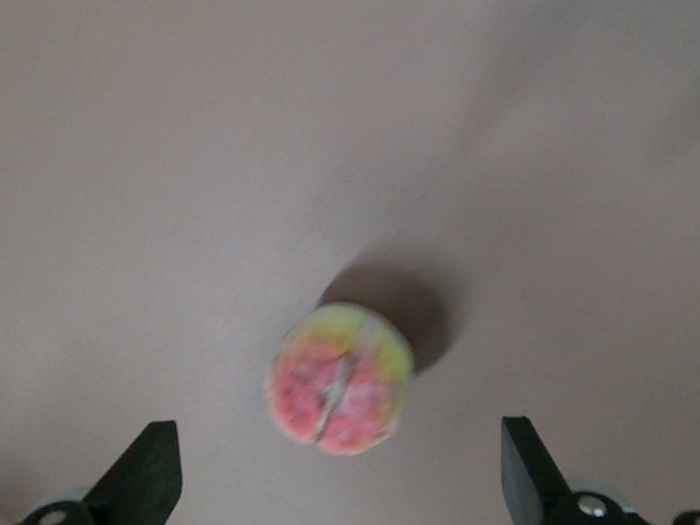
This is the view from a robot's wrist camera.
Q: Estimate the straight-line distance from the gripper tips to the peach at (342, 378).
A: 10.5 centimetres
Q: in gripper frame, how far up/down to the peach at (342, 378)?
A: 2.5 centimetres down
